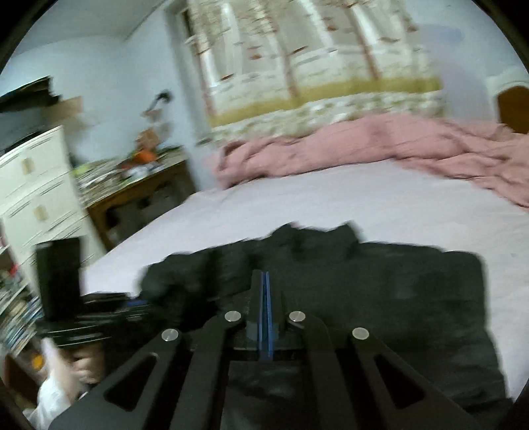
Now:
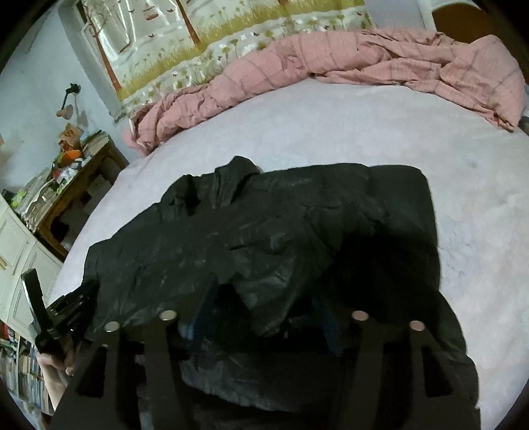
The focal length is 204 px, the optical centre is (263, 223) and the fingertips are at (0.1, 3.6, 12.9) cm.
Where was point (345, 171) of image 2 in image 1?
[431, 253]
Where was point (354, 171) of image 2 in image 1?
[437, 253]
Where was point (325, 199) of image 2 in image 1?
[425, 271]
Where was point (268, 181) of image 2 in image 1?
[376, 249]
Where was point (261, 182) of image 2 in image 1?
[371, 249]
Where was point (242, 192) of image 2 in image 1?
[355, 253]
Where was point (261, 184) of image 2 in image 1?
[372, 250]
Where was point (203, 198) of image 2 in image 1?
[310, 248]
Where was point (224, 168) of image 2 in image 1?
[338, 230]
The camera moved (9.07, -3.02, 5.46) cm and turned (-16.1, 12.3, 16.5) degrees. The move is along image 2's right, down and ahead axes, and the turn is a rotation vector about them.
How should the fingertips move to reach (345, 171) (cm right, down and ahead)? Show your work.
Same point in image 1: (431, 253)
Lens distortion: too large to triangulate
Depth by eye ~ 19.0 cm
Right of the camera ~ 8.3 cm
Down from the camera ~ -5.2 cm
Offset = (right, down, depth) - fingertips = (8.3, -5.2, 19.0) - (0.1, 3.6, 12.9) = (8.2, -8.8, 6.1) cm
Between the fingers? no
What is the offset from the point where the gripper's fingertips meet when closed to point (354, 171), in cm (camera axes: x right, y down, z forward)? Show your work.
Same point in image 1: (437, 253)
Lens distortion: too large to triangulate
Depth by eye ~ 18.4 cm
Right of the camera ~ 9.1 cm
Down from the camera ~ -5.1 cm
Offset = (right, down, depth) - fingertips = (9.1, -5.1, 18.4) - (0.1, 3.6, 12.9) = (9.0, -8.7, 5.5) cm
Between the fingers? no
